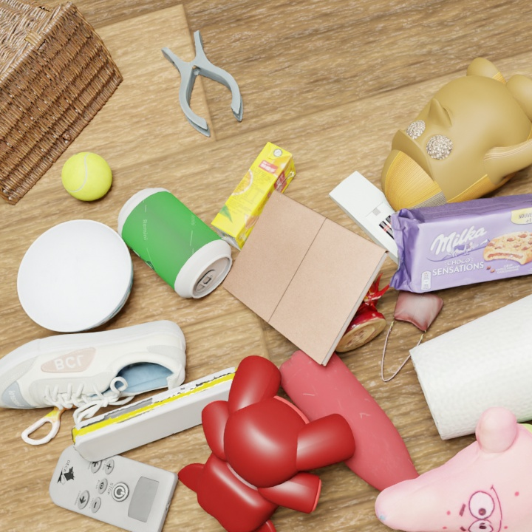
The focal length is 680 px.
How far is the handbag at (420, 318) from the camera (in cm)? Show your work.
Edges: (417, 294), (388, 382)
Physical size ≈ 11.2 cm
Size in the image = √((417 - 388)² + (382 - 294)²) = 93 px
Distance from the camera = focal length × physical size / size in the image = 680 × 11.2 / 93 = 81.9 cm
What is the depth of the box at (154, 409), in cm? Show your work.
Edges: (74, 448), (229, 390)
Physical size ≈ 19.3 cm
Size in the image = √((229 - 74)² + (448 - 390)²) = 165 px
Distance from the camera = focal length × physical size / size in the image = 680 × 19.3 / 165 = 79.5 cm
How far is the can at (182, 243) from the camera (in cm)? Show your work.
Edges: (128, 199), (219, 285)
Physical size ≈ 15.9 cm
Size in the image = √((219 - 128)² + (285 - 199)²) = 125 px
Distance from the camera = focal length × physical size / size in the image = 680 × 15.9 / 125 = 86.5 cm
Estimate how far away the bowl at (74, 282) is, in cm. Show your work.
Edges: (16, 275), (133, 275)
Physical size ≈ 14.8 cm
Size in the image = 133 - 16 = 117 px
Distance from the camera = focal length × physical size / size in the image = 680 × 14.8 / 117 = 86.0 cm
